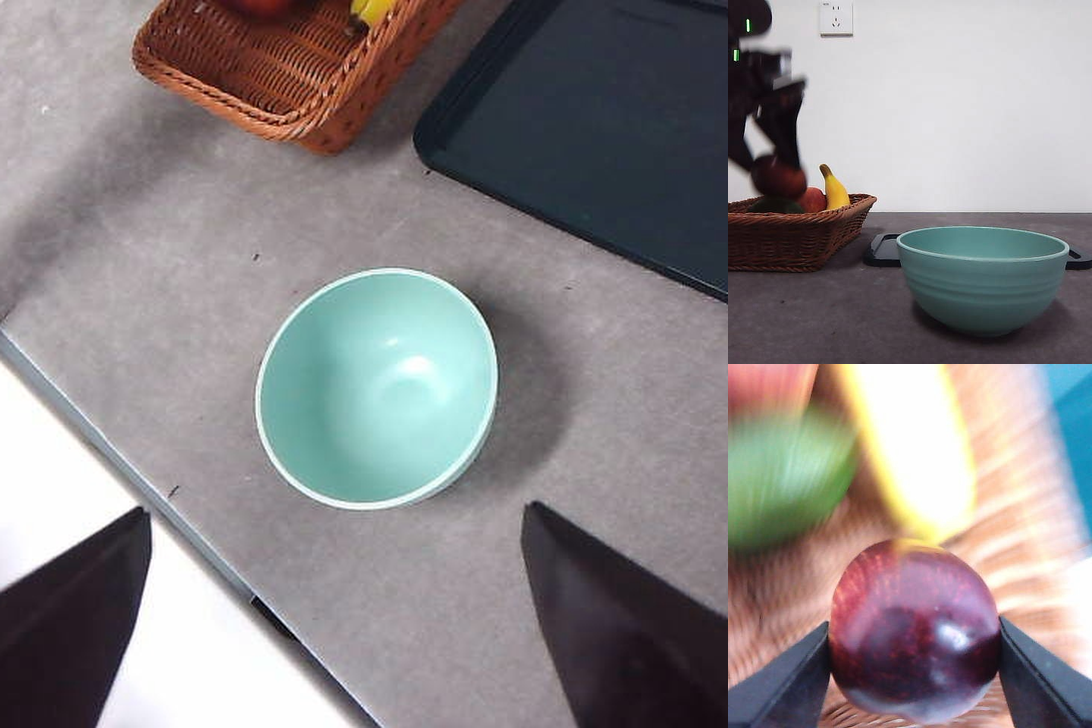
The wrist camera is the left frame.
[request] Is the camera closer to the bowl at (377,387) than to the basket at (278,66)?
[reply] yes
[request] which one is more distant point (342,87) or point (640,414)
Tell me briefly.
[reply] Comparing point (640,414) and point (342,87), the more distant object is point (342,87).
[request] The basket at (278,66) and point (46,188): distance? Tell me briefly.
[reply] Measured point to point, the basket at (278,66) and point (46,188) are 21.4 cm apart.
[request] Please tell me the depth of the tray at (630,152) as seen from the camera. Tell me briefly.
[reply] In camera coordinates, the tray at (630,152) has a depth of 37.8 cm.
[request] So how far is point (342,87) from point (642,205)? Tell me briefly.
[reply] The straight-line distance between point (342,87) and point (642,205) is 17.4 cm.
[request] please estimate depth for point (46,188)
Tell me briefly.
[reply] The camera sees point (46,188) at a depth of 54.7 cm.
[request] Would point (677,598) be more than 5 cm from the camera in this shot?
[reply] yes
